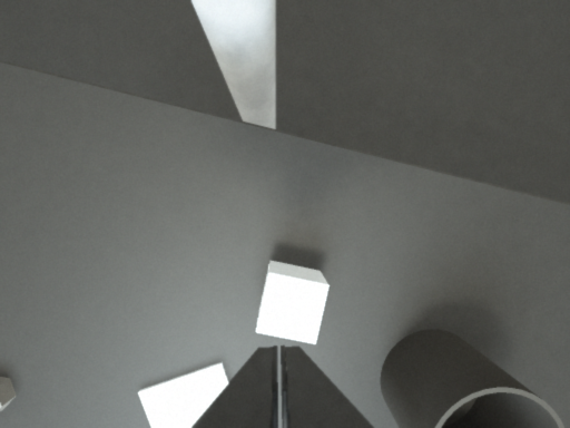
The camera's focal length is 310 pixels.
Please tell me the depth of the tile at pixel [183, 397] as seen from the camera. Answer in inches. About 9.9 in.
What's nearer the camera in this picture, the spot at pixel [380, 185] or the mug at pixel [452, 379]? The mug at pixel [452, 379] is closer to the camera.
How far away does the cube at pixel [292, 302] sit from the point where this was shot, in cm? Roughly 21.1 cm.
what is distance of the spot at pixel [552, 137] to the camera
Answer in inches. Somewhere near 43.1 in.
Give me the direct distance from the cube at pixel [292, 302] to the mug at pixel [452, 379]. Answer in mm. Best guess: 110 mm.
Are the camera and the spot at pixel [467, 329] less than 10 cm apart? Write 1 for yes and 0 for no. 0
